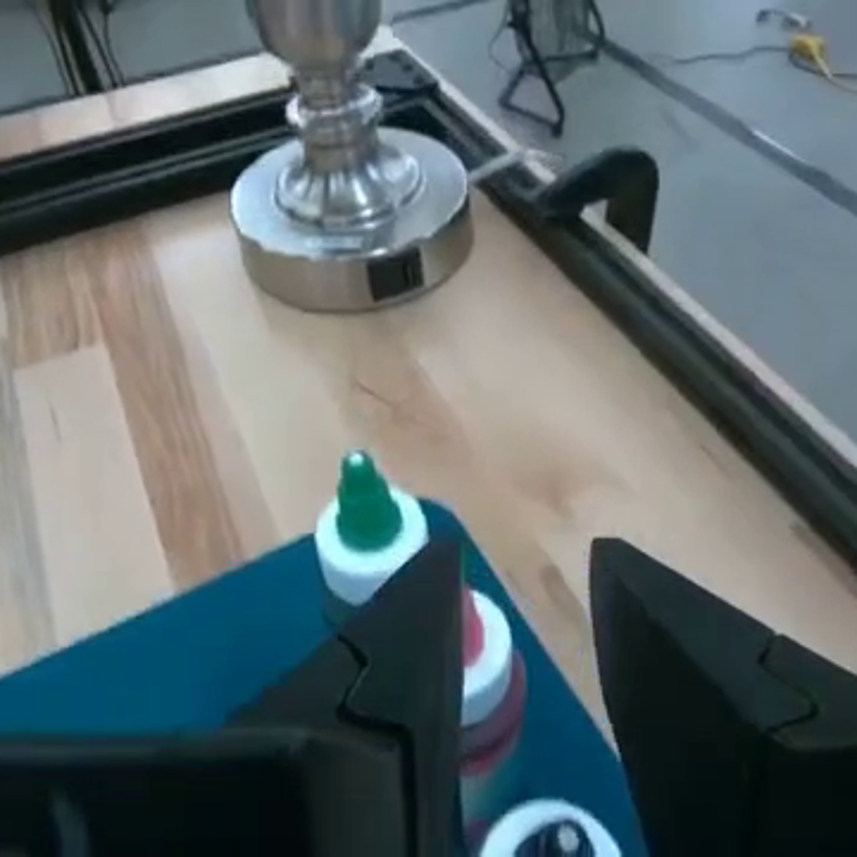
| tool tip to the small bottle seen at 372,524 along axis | 0.062 m |
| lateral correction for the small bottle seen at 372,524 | left |
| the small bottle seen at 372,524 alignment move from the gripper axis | left: 0.029 m, down: 0.026 m |
